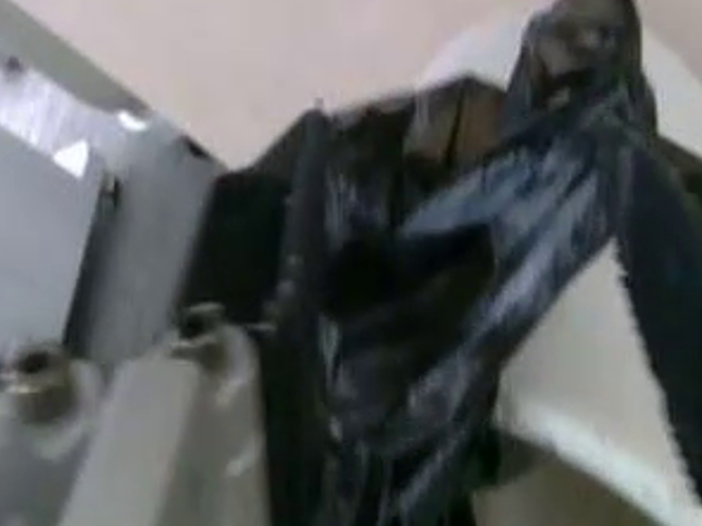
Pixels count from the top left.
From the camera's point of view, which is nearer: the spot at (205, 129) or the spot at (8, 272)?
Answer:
spot at (205, 129)
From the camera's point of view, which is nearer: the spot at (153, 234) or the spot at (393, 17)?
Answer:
spot at (393, 17)
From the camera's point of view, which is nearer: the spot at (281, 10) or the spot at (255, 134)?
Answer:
spot at (281, 10)
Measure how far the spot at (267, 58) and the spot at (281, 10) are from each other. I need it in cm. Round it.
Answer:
7
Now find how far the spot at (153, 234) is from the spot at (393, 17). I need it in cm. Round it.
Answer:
82
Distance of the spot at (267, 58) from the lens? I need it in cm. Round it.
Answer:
70
